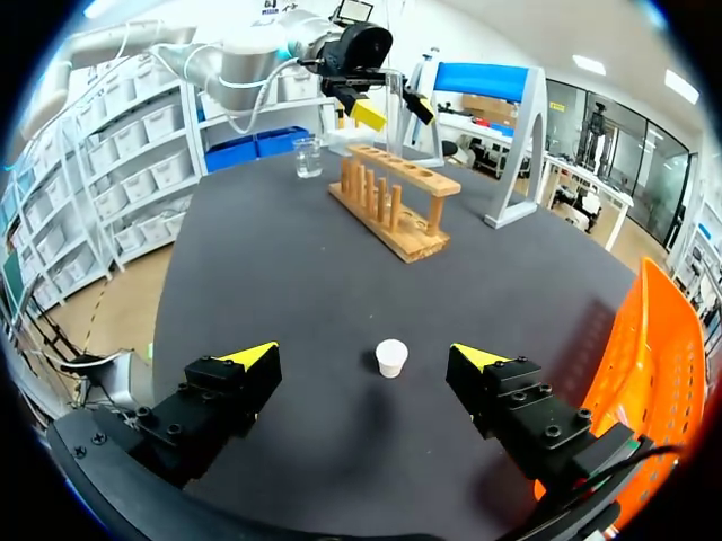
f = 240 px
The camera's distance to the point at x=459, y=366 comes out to 0.097 metres.
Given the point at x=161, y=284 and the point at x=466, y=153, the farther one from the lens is the point at x=466, y=153.
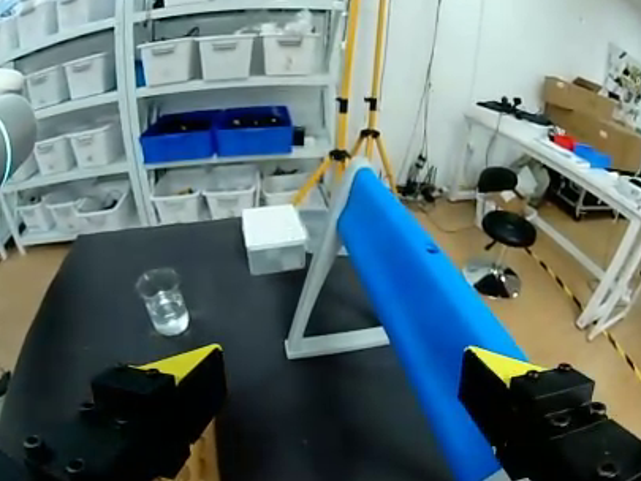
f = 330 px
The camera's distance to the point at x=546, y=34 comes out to 2.119 metres.
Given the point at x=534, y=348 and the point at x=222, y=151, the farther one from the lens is the point at x=222, y=151.
